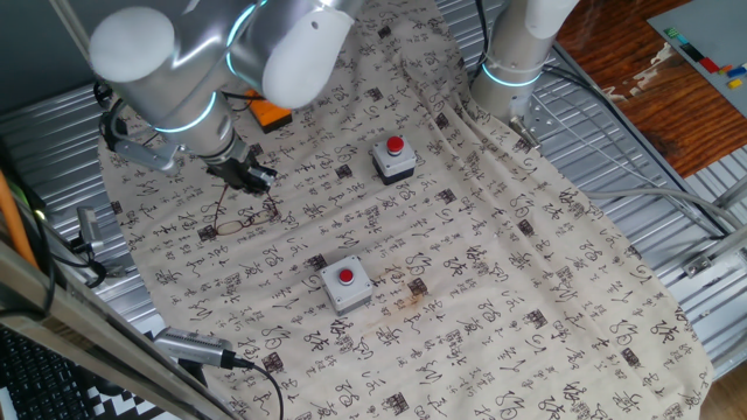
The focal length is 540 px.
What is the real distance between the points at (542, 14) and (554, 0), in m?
0.030
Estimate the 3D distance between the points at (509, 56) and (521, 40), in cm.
4.6
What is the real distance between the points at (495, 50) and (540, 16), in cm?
13.2
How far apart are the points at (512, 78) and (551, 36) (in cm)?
10.9
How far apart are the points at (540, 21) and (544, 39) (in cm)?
5.9
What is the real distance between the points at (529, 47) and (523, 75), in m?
0.075
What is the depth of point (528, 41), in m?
0.975
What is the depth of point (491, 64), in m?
1.063
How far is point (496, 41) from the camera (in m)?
1.018
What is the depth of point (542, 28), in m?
0.946
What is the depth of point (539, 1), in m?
0.879
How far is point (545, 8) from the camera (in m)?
0.895
